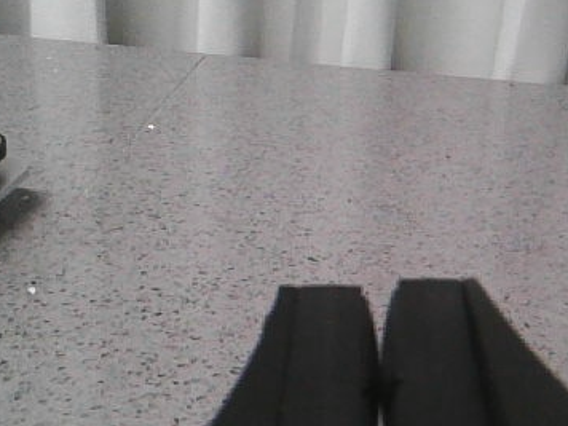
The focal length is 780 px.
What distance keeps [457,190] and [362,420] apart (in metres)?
0.39

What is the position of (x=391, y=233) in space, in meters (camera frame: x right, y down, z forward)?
(0.055, 0.011, 0.405)

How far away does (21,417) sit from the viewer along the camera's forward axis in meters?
0.28

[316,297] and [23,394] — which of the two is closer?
[316,297]

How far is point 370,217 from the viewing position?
0.42 metres

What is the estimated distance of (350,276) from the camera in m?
0.36

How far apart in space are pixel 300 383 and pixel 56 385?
22.3cm

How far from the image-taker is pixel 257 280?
35.6 cm

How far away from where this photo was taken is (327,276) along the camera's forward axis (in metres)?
0.36

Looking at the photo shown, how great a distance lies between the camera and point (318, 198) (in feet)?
1.44

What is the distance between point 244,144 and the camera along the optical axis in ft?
1.67

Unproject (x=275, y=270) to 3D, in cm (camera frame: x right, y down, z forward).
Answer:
(-0.4, 2.6, 36.5)

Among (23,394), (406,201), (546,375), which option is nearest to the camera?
(546,375)

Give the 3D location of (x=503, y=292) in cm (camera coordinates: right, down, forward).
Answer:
(9.9, 3.6, 35.4)

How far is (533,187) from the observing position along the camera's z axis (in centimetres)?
46.9

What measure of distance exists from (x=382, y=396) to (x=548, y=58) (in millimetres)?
666

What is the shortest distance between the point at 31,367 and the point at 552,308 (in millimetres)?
212

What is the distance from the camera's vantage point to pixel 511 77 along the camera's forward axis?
70.4cm

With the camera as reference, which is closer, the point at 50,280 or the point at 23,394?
the point at 23,394

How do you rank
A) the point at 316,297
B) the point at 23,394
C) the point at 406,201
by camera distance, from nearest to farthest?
1. the point at 316,297
2. the point at 23,394
3. the point at 406,201

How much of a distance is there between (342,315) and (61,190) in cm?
35.4

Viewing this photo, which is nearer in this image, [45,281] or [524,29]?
[45,281]
